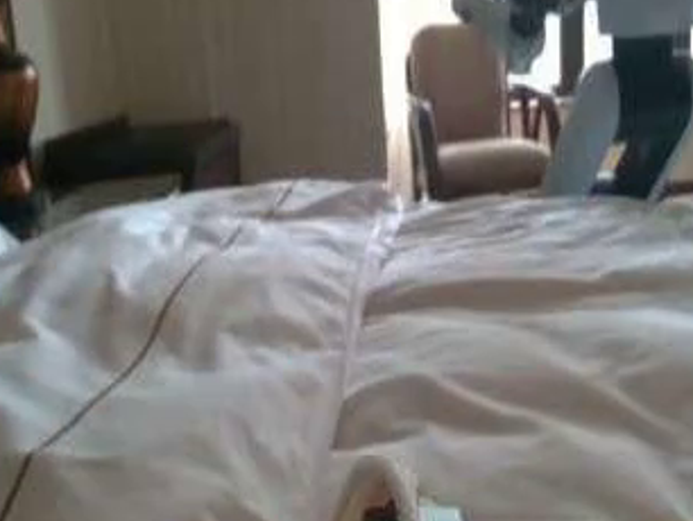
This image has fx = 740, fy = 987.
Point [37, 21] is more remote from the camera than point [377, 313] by 1.69 metres.
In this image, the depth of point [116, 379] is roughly 0.60 metres.
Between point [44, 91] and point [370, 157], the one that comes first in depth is point [44, 91].
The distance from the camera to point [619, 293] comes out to 0.87 metres.
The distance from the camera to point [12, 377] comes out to 0.58 metres.
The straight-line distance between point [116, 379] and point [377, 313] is 0.34 metres.
